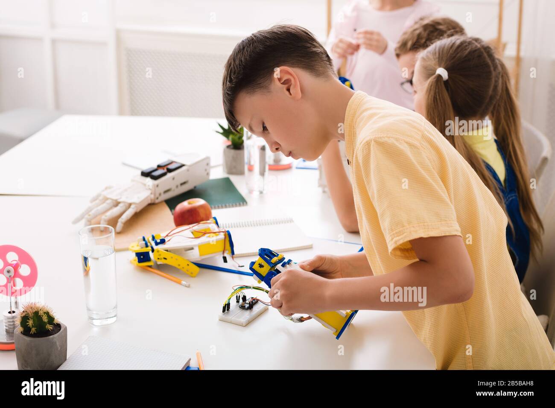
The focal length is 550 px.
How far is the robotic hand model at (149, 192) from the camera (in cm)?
146.3
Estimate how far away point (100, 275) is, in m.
0.941
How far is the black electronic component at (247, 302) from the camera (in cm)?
98.4
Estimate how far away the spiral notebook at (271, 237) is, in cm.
128.4
